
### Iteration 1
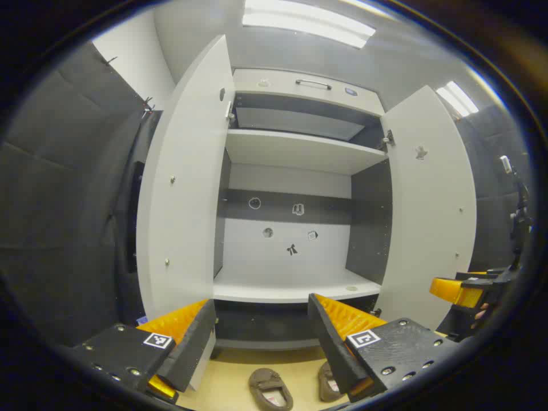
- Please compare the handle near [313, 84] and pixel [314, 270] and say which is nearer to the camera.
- the handle near [313, 84]

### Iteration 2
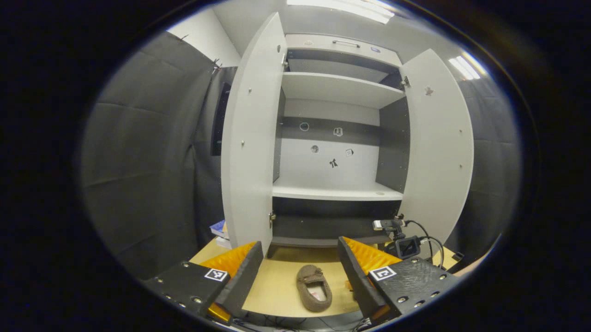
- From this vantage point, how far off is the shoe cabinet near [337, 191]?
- 47.5 centimeters
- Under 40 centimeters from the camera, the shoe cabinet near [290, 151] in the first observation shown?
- no
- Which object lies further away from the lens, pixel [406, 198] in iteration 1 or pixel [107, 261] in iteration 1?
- pixel [107, 261] in iteration 1

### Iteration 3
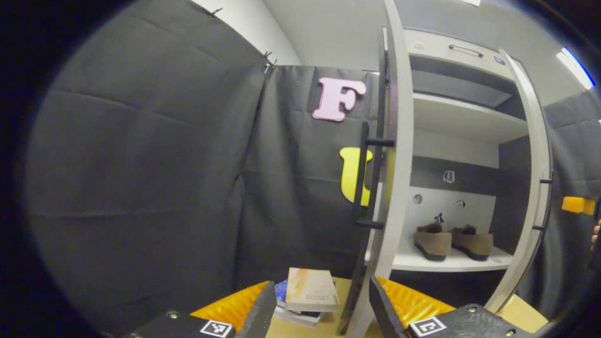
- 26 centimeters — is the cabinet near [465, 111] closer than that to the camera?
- no
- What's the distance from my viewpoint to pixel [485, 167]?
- 47.3 centimeters
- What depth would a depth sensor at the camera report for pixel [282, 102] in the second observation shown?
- 55.6 centimeters
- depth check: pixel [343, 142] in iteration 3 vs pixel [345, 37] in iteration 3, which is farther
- pixel [345, 37] in iteration 3
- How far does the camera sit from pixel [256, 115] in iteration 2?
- 25.3 centimeters
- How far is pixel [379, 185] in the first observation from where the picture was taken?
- 50.8 centimeters
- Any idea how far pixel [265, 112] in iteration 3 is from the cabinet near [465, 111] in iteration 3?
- 97.8 centimeters
